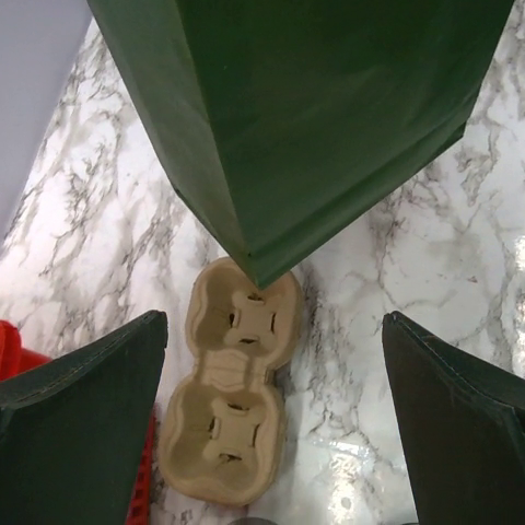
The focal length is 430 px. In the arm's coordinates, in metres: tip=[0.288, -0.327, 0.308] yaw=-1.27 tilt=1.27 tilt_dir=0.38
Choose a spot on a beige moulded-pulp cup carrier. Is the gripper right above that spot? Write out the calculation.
Beige moulded-pulp cup carrier: at (221, 436)
Spot straight below the gripper: (360, 398)
Offset right in the image ~ -0.131 m
Offset up in the image ~ -0.033 m
Image right, in the arm's axes = (cos(yaw), sin(yaw)) = (cos(-1.27), sin(-1.27)) = (0.296, -0.955)
Image up, in the arm's axes = (-sin(yaw), cos(yaw)) = (0.955, 0.296)
Move = offset right * image right + offset up * image up = -0.131 * (0.296, -0.955) + (-0.033) * (0.955, 0.296) = (-0.070, 0.115) m
New position = tip + move = (0.288, -0.327) + (-0.070, 0.115) = (0.218, -0.212) m
Length of the move = sqrt((-0.070)**2 + 0.115**2) = 0.135 m
Lined up (within 0.02 m)? 0.135 >= 0.02, so no
